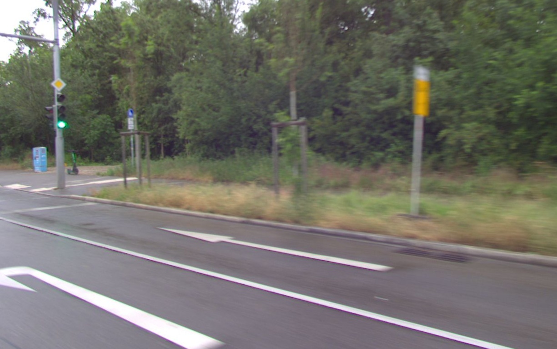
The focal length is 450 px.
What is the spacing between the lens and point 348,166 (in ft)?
49.8

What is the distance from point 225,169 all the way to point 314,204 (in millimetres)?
9843

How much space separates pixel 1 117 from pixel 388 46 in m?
29.0

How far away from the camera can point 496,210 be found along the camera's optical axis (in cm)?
701

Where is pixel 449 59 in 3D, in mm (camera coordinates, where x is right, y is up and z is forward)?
(6536, 4256, 17239)

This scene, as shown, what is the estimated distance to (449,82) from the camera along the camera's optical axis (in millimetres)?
14356

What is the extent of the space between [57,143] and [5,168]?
431 centimetres

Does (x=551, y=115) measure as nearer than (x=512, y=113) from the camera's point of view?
Yes

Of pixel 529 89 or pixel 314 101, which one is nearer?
pixel 529 89

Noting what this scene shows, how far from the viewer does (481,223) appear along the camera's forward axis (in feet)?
22.3

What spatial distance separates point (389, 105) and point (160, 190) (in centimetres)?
783

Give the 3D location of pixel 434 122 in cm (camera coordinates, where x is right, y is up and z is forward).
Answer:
(530, 172, 1543)

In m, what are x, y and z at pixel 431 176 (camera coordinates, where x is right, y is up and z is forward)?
(4.59, -0.04, 13.73)

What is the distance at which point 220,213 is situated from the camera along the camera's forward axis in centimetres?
1032

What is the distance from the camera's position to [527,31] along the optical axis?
1296 cm

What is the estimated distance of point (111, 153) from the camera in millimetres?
36434

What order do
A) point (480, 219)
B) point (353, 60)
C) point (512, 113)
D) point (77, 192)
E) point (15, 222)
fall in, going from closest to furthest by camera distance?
point (480, 219), point (15, 222), point (512, 113), point (77, 192), point (353, 60)

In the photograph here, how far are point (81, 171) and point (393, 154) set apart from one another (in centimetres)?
1902

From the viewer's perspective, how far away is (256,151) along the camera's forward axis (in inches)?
797

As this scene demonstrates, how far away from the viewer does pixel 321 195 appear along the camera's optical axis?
9.08 meters

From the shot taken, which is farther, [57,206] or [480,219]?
[57,206]

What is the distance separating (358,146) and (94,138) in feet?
77.3

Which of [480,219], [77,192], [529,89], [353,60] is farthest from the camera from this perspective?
[353,60]
